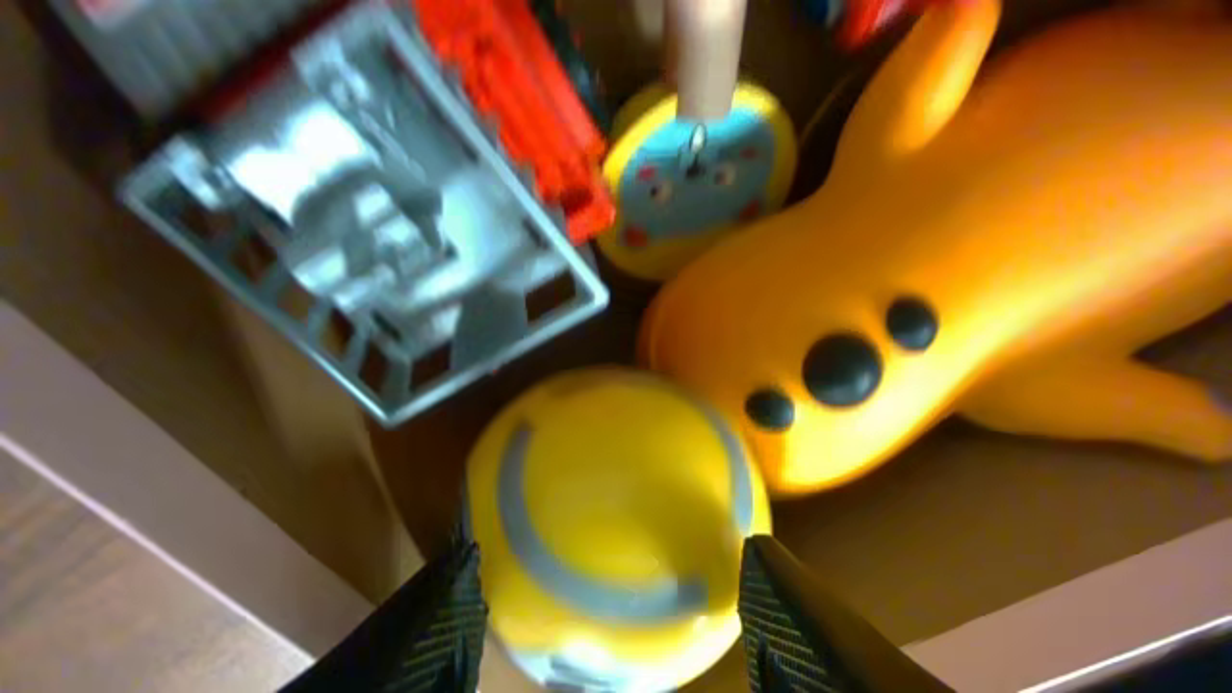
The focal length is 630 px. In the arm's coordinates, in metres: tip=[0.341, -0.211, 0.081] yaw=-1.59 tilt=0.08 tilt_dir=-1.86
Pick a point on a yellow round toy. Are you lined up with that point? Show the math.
Yellow round toy: pixel (613, 482)
Going straight down, the gripper lands at: (611, 568)
Gap right in the image ≈ 0.000 m
Gap up in the image ≈ 0.012 m
Image right, in the arm's axes = (cos(yaw), sin(yaw)) = (cos(-1.59), sin(-1.59)) = (-0.019, -1.000)
Image up, in the arm's axes = (-sin(yaw), cos(yaw)) = (1.000, -0.019)
Move = gap right · image right + gap up · image up = 0.000 · (-0.019, -1.000) + 0.012 · (1.000, -0.019) = (0.012, 0.000) m
Target = tip + move = (0.341, -0.211) + (0.012, 0.000) = (0.353, -0.211) m
Length of the move = √(0.012² + 0.000²) = 0.012 m
Lined up (within 0.02 m)? 0.012 < 0.02, so yes
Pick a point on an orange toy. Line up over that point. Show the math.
Orange toy: pixel (1003, 249)
Going straight down, the gripper lands at: (611, 568)
Gap right in the image ≈ 0.069 m
Gap up in the image ≈ 0.039 m
Image right, in the arm's axes = (cos(yaw), sin(yaw)) = (cos(-1.59), sin(-1.59)) = (-0.019, -1.000)
Image up, in the arm's axes = (-sin(yaw), cos(yaw)) = (1.000, -0.019)
Move = gap right · image right + gap up · image up = 0.069 · (-0.019, -1.000) + 0.039 · (1.000, -0.019) = (0.038, -0.070) m
Target = tip + move = (0.341, -0.211) + (0.038, -0.070) = (0.379, -0.281) m
Length of the move = √(0.038² + (-0.070)²) = 0.080 m
Lined up already (within 0.02 m)? 0.080 ≥ 0.02, so no
